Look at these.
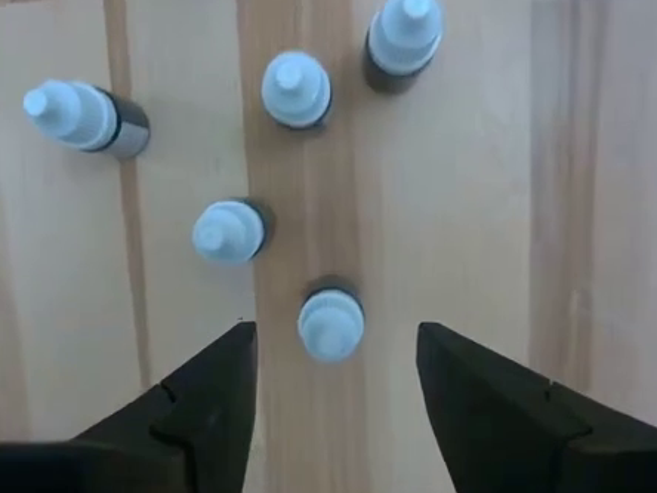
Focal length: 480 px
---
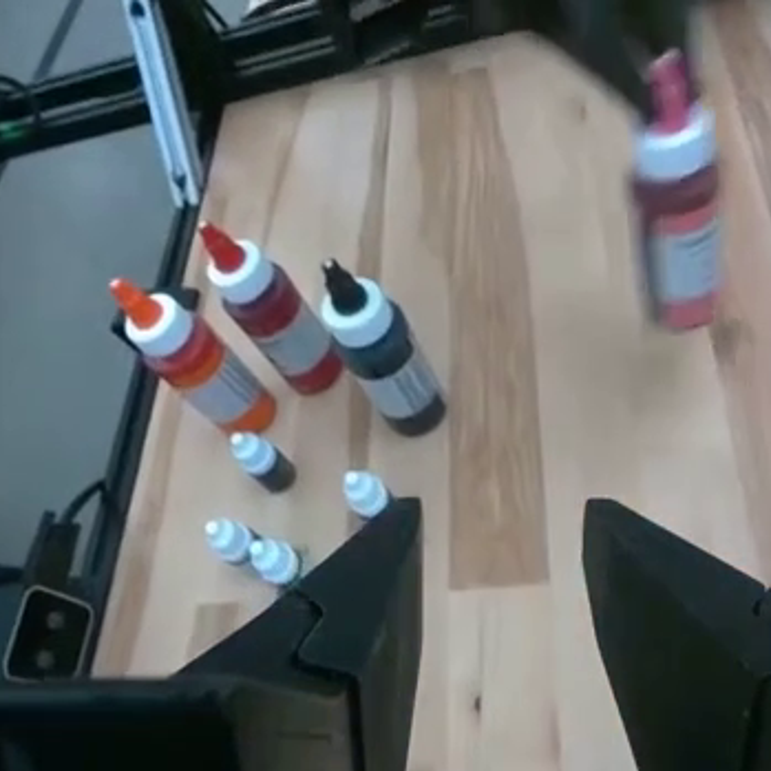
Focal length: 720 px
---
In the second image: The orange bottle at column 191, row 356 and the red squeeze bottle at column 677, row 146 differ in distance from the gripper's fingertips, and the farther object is the orange bottle.
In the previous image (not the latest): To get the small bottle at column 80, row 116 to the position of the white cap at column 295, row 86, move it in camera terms 0.055 meters to the right, 0.003 meters up and 0.012 meters back.
